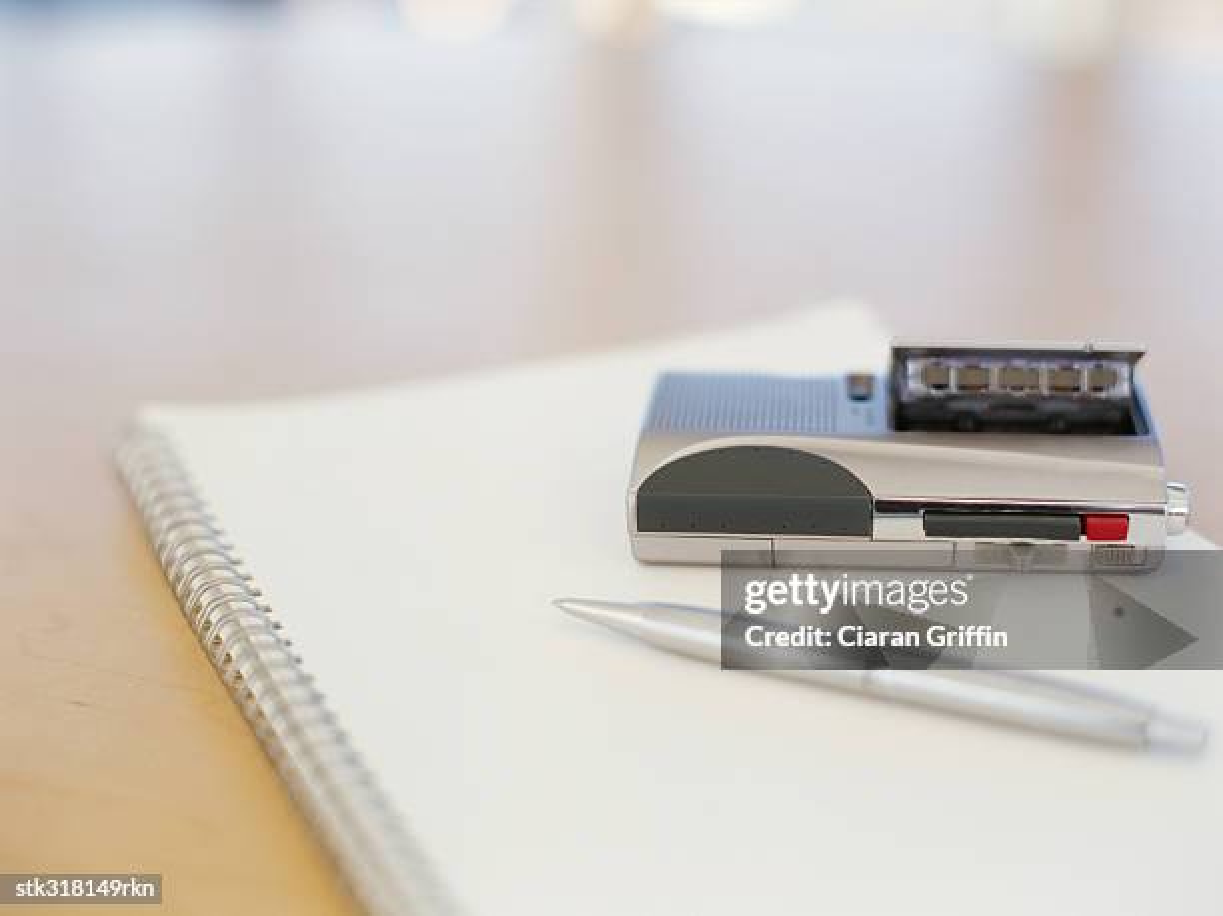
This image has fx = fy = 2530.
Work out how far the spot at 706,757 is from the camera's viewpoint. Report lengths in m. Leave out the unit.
0.488
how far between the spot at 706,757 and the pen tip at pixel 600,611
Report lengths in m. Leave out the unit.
0.055
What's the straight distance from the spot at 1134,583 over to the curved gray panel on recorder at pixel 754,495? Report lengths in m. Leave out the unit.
0.083
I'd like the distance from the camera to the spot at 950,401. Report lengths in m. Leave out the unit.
0.555
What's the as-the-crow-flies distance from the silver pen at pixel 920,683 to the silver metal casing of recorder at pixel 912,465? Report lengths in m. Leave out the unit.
0.061
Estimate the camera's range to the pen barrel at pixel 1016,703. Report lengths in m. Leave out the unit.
0.491
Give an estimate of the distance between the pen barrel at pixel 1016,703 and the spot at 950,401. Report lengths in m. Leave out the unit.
0.088
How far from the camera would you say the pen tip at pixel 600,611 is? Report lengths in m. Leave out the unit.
0.533
